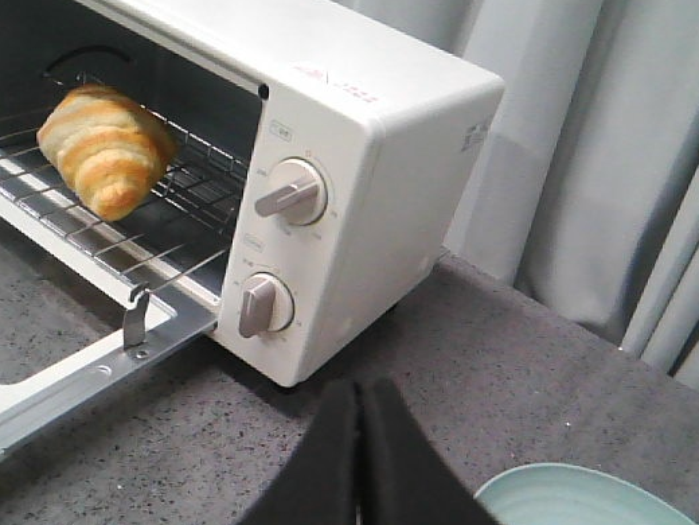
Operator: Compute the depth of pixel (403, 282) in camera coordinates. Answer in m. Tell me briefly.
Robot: Along the camera's viewing axis, pixel (403, 282) is 0.488 m out.
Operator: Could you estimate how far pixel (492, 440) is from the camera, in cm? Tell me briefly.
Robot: Pixel (492, 440) appears at a camera distance of 45.6 cm.
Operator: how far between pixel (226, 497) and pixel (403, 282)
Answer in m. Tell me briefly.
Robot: The distance from pixel (226, 497) to pixel (403, 282) is 0.199 m.
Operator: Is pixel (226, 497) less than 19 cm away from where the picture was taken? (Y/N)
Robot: N
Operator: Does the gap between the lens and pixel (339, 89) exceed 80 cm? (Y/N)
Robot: N
